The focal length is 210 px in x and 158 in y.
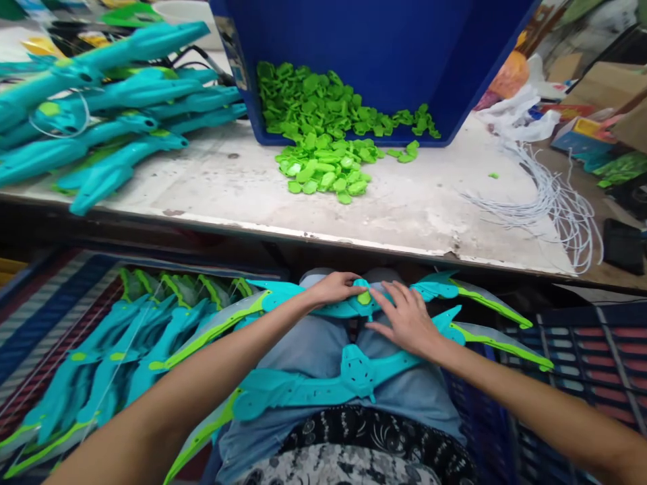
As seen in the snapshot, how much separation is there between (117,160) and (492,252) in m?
0.679

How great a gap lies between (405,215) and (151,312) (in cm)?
85.7

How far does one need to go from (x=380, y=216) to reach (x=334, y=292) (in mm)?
201

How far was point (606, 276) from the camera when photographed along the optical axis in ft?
1.063

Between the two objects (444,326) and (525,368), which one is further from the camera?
(525,368)

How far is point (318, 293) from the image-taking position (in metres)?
0.326

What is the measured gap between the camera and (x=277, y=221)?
389 mm

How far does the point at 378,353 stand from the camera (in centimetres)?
36.4

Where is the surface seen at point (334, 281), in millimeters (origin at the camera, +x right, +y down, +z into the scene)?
(21, 84, 351)

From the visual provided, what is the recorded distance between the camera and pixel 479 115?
23.64 inches

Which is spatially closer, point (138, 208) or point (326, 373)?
point (326, 373)

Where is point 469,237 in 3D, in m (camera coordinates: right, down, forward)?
(0.277, -0.013, 0.369)

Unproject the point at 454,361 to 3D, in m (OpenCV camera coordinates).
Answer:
(0.176, 0.212, 0.263)

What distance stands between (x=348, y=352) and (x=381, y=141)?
58.9cm

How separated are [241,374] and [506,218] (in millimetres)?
558

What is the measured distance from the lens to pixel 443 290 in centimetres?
39.1

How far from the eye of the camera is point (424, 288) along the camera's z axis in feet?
1.295

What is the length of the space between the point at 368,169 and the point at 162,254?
0.708 meters

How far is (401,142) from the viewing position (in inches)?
19.72

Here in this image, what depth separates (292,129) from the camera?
481 mm
